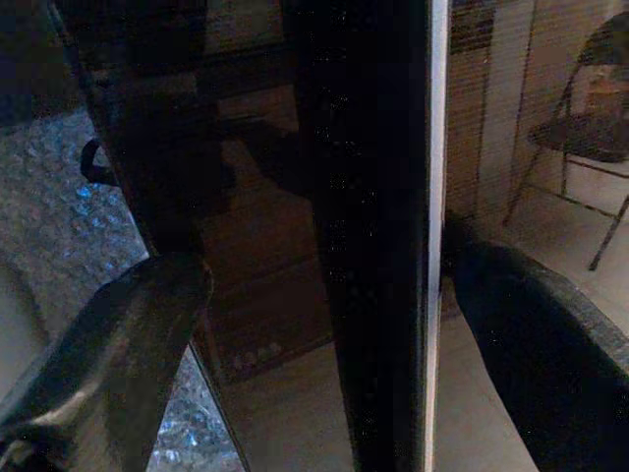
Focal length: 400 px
Question: Tell me which of the spot at 422,257 and the spot at 527,292 is more distant from the lens.
Answer: spot at 422,257

Question: distance camera the spot at 278,20
Measure in inches. Digits only.
Answer: 3.2

Question: camera to the spot at 270,84 distance pls
Measure in inches. Digits only.
Answer: 3.4

Question: How far into the scene is the spot at 189,27, counting from the camera in inches? Digits only.
Answer: 3.1

